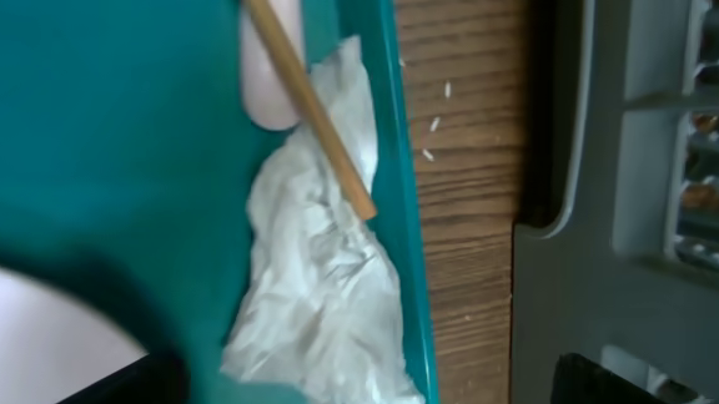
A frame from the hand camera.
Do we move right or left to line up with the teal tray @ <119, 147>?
The teal tray @ <119, 147>? left.
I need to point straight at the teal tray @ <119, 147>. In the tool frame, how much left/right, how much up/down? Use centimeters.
The gripper should go 8.7 cm to the left and 3.5 cm up.
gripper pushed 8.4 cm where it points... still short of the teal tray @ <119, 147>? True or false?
False
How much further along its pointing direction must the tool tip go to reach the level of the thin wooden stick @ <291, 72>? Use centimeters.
The thin wooden stick @ <291, 72>: 7.2 cm.
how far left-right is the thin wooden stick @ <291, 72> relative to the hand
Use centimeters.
Something like 2.6 cm to the left.
